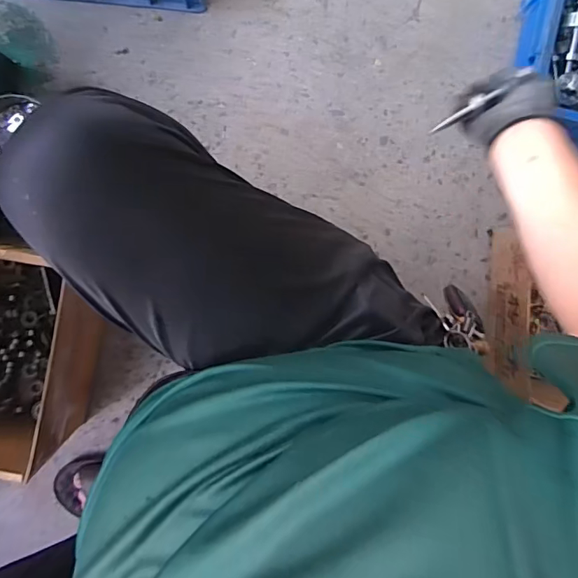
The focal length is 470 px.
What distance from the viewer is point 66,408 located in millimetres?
739

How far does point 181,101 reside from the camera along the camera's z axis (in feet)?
2.683

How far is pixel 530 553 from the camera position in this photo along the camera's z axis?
0.600ft

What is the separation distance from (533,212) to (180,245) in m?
0.345

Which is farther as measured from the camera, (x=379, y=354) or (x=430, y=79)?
(x=430, y=79)

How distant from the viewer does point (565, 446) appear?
0.684ft

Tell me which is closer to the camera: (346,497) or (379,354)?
(346,497)

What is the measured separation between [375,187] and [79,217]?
0.639m

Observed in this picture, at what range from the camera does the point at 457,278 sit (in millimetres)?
893

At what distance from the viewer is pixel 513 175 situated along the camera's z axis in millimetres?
486

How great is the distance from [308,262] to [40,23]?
2.576ft

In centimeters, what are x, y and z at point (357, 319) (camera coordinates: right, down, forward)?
(5.9, 2.3, 42.0)

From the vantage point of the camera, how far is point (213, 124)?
82.4 centimetres

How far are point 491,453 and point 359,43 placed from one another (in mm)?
806

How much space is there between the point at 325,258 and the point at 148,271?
0.166 m

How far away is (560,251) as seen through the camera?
0.439 metres

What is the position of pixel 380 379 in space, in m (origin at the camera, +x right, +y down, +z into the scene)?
(0.067, 0.064, 0.363)

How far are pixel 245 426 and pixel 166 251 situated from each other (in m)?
0.140

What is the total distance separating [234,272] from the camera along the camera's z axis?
38.4 centimetres

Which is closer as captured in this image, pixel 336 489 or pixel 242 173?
pixel 336 489

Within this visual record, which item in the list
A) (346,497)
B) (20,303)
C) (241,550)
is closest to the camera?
(346,497)

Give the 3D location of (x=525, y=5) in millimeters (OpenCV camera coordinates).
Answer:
(439, -530, 821)

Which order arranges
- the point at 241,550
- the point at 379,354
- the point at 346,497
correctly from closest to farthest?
the point at 346,497
the point at 241,550
the point at 379,354
